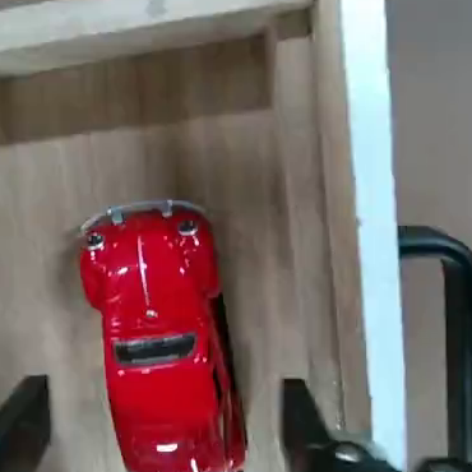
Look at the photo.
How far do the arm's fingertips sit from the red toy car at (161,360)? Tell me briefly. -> From the fingertips, the distance to the red toy car at (161,360) comes to 13 millimeters.
